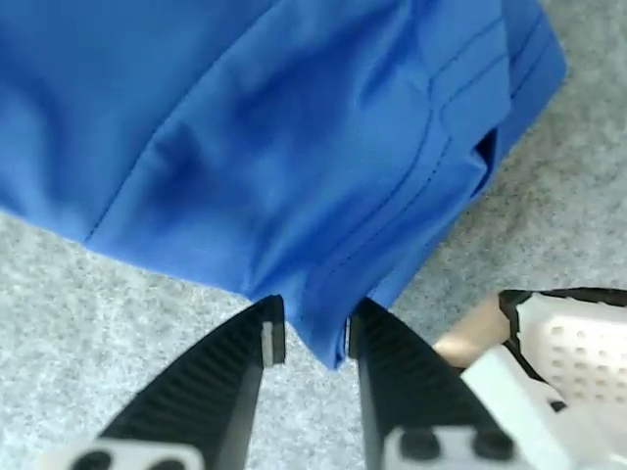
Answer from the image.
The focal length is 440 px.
Check whether the distance from the camera to pixel 533,132 is below 9 centimetres.
A. No B. Yes
Answer:
A. No
Find the depth of pixel 244,366.
A. 4.7 centimetres B. 10.1 centimetres C. 6.9 centimetres
Answer:
B. 10.1 centimetres
Out of pixel 503,435 and pixel 473,351, which is closer in?
A. pixel 503,435 B. pixel 473,351
Answer:
A. pixel 503,435
